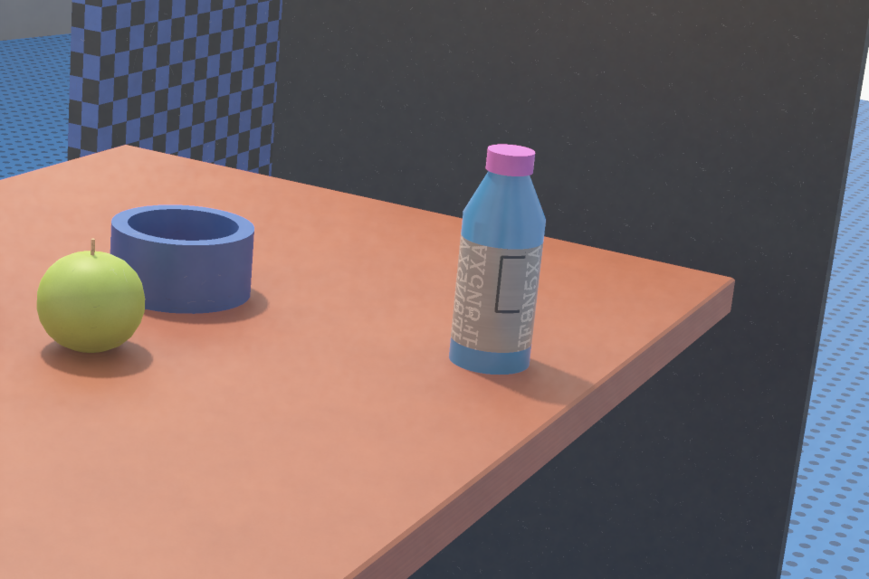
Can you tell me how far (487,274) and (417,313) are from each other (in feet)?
0.434

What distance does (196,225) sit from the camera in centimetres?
127.5

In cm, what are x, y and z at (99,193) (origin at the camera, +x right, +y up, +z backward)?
(-27.4, 7.9, -146.9)

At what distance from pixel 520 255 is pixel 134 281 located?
0.239 meters

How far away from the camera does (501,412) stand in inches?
42.80

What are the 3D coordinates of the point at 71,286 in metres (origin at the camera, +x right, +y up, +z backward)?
(-0.219, 0.002, -1.087)

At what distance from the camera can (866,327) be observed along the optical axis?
339.4cm

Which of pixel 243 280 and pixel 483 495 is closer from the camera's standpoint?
pixel 483 495

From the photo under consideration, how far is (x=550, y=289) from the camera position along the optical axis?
1333mm

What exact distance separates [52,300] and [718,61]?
0.785m

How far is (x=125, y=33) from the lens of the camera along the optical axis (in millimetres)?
2624

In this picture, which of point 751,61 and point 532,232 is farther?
point 751,61

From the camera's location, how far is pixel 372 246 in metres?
1.395

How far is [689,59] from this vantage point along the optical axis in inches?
65.87

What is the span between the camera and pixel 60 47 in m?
5.244

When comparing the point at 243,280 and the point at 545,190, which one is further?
the point at 545,190

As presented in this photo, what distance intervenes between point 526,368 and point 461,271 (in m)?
0.078
